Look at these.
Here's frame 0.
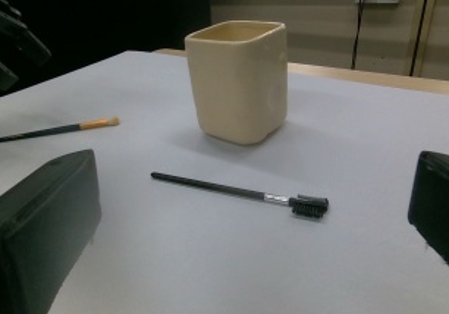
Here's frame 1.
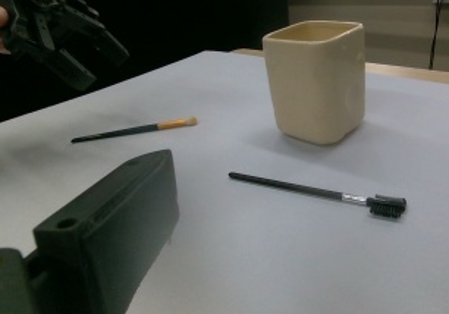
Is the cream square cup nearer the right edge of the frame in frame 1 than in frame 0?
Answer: yes
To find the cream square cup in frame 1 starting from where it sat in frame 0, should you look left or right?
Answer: right
